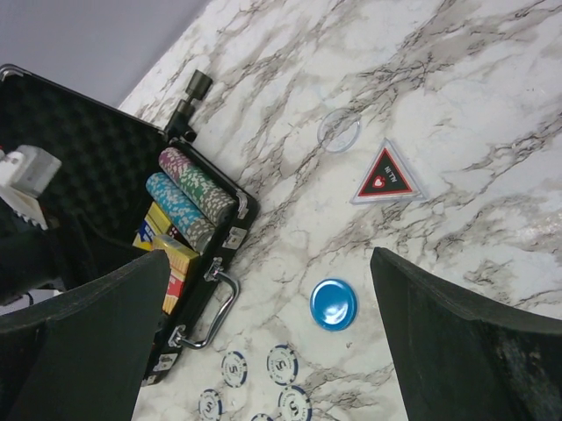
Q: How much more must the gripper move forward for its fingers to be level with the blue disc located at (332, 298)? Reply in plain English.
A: The remaining forward travel before the fingers are even with the blue disc located at (332, 298) is 2.9 inches.
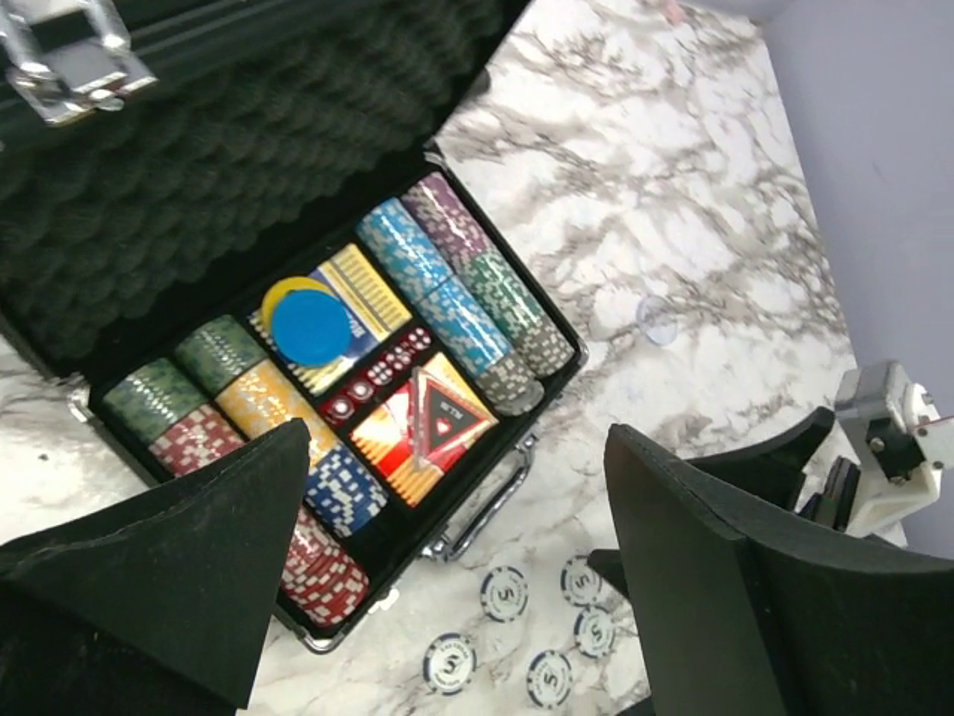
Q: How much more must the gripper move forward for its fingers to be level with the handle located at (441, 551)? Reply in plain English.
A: The remaining forward travel before the fingers are even with the handle located at (441, 551) is 2.9 inches.
